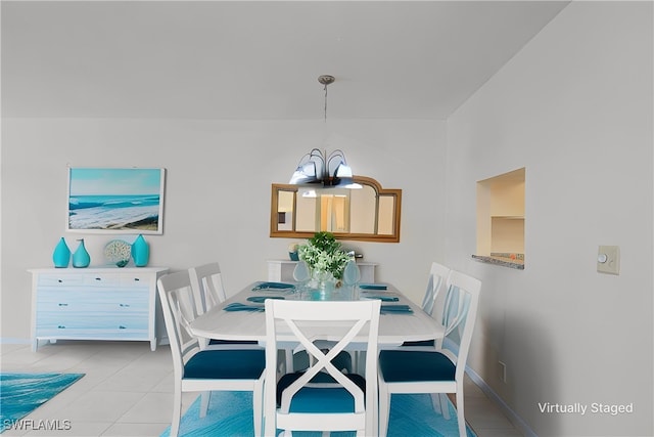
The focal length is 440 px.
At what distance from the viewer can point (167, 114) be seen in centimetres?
436

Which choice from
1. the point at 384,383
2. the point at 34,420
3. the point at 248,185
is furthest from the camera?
the point at 248,185

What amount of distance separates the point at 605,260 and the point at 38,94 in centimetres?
434

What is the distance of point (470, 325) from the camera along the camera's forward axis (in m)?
2.19

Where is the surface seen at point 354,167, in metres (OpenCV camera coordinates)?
(0.28, -0.52, 4.47)

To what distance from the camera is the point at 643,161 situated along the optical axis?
1613 millimetres

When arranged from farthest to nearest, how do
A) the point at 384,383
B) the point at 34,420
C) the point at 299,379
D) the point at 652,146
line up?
the point at 34,420 → the point at 384,383 → the point at 299,379 → the point at 652,146

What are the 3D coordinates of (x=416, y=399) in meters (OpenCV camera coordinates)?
(0.63, 1.27, 3.06)

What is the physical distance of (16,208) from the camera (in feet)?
15.0

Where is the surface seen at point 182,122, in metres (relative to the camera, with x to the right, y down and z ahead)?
(-1.51, -1.00, 4.55)

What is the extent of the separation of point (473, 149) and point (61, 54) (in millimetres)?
3075

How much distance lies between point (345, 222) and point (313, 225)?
0.34 m

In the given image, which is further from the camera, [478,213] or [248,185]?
[248,185]

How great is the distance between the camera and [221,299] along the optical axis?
3.27 metres

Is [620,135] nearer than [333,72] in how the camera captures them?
Yes

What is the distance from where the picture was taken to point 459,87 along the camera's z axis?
3.42 m

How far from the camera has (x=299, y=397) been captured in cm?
187

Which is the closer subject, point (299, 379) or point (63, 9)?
point (299, 379)

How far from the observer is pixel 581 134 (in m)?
2.02

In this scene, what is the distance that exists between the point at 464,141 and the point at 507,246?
0.98 m

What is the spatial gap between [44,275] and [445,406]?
12.4 feet

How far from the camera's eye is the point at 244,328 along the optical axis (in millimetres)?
2010

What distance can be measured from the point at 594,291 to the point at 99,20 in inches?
111
